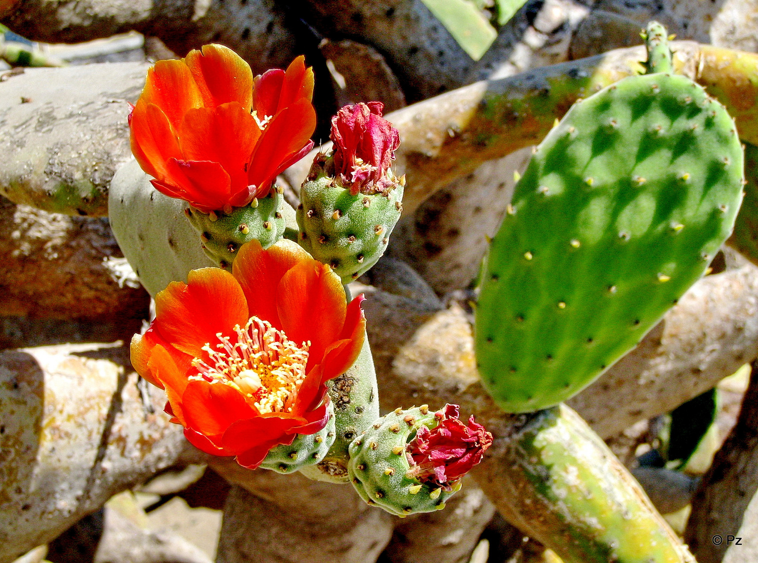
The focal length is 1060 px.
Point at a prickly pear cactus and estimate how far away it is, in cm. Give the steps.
Position in the image: (603, 236)
Edge pixels: (496, 401), (701, 89)
Size in pixels = sqrt((701 - 496)^2 + (401 - 89)^2) = 373 px
Physical size ≈ 15.9 cm
Distance = focal length * physical size / size in pixels = 1060 * 15.9 / 373 = 45.2 cm
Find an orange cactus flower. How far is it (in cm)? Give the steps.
Position in the image: (251, 349)
Edge pixels: (170, 413), (338, 281)
Size in pixels = sqrt((338 - 170)^2 + (413 - 281)^2) = 214 px
Physical size ≈ 6.1 cm
Distance = focal length * physical size / size in pixels = 1060 * 6.1 / 214 = 30.2 cm
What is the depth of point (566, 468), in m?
0.494
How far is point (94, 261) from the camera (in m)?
0.565
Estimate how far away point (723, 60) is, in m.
0.549
